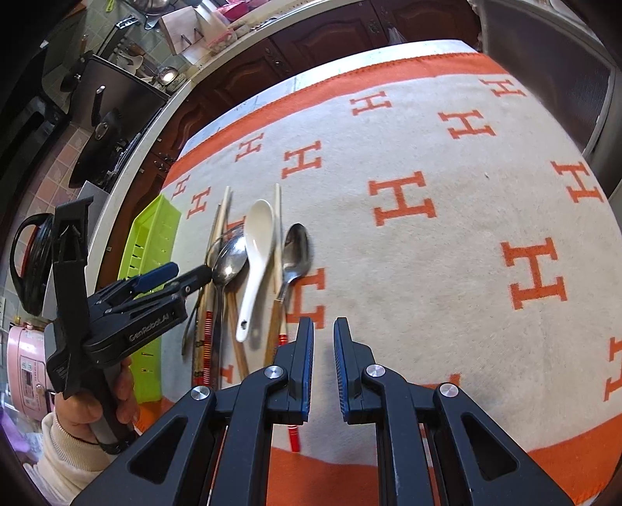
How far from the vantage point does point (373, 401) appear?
69mm

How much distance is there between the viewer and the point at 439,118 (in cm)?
18.0

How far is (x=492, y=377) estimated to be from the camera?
103mm

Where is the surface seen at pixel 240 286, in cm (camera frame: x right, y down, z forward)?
(-7.4, 1.8, 20.9)

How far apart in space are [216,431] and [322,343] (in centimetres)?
10.5

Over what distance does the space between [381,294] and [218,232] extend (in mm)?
189

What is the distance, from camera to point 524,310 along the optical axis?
0.349 feet

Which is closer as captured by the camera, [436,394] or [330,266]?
[436,394]

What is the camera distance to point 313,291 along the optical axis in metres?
0.18

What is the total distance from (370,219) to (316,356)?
10.8 cm

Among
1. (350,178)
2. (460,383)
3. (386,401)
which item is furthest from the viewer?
(350,178)

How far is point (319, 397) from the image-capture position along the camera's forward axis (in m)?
0.15

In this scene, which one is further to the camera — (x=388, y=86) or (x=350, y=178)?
(x=388, y=86)

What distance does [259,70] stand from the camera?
637 millimetres

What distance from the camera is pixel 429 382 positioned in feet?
0.40

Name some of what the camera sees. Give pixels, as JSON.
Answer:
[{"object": "pink appliance", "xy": [27, 369]}]

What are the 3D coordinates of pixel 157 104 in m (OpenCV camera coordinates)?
(-0.652, -0.643, 0.604)
